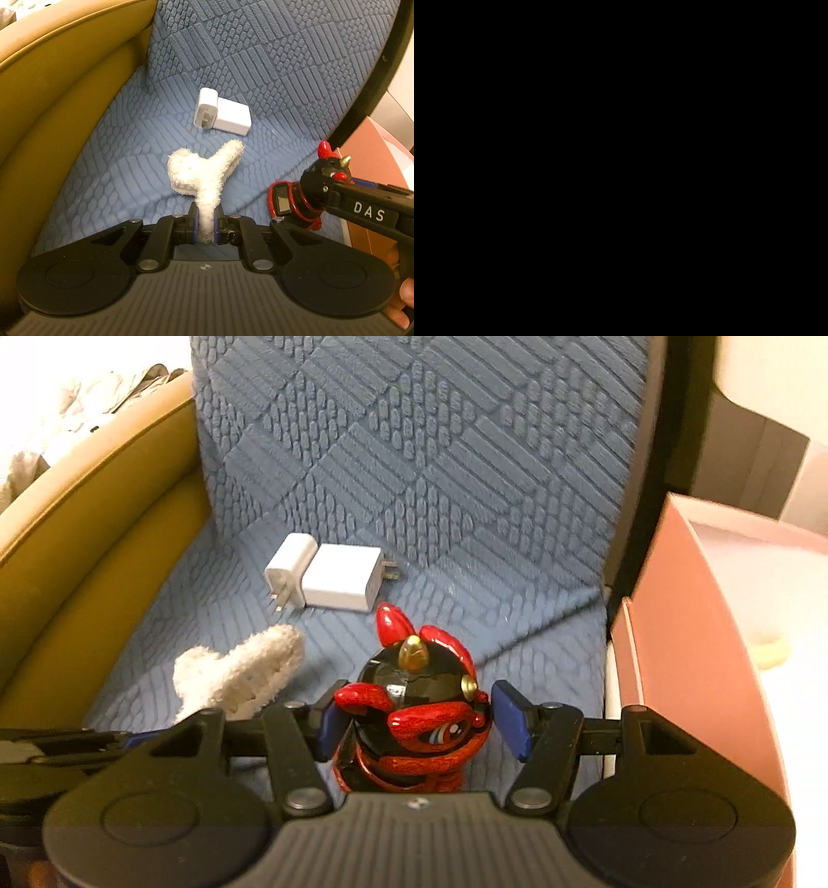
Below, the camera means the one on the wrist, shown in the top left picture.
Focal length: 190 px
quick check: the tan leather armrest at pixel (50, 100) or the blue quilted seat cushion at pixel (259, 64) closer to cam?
the tan leather armrest
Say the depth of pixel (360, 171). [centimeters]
25.6 cm
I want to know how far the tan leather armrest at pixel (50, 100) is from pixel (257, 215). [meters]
0.242 m
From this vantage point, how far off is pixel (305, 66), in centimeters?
24.9 cm
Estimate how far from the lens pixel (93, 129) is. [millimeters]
215 mm
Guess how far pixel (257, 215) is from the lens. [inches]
8.4 in
